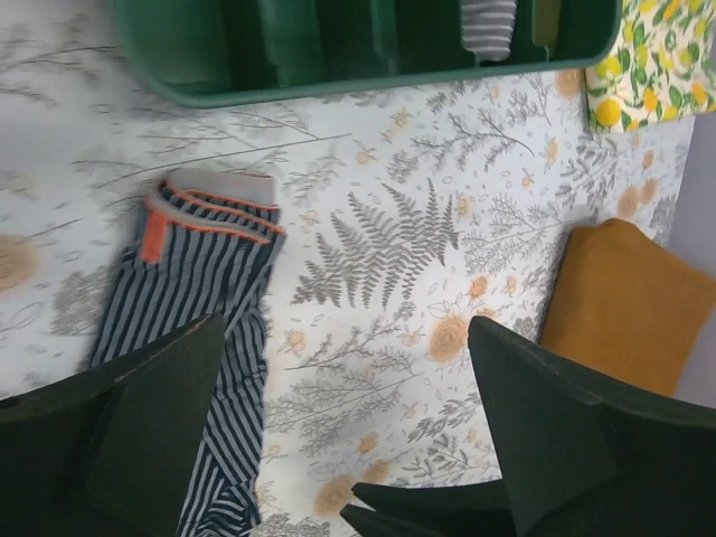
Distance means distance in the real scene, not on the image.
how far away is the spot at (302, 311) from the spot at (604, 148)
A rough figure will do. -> I'd say 36 cm.
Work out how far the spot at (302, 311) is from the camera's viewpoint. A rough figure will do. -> Maybe 32 cm.
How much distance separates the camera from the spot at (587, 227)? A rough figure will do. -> 43 cm or so.
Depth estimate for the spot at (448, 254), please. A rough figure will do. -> It's roughly 38 cm from the lens.
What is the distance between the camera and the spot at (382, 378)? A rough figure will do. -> That's 38 cm.
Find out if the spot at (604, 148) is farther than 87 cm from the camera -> no
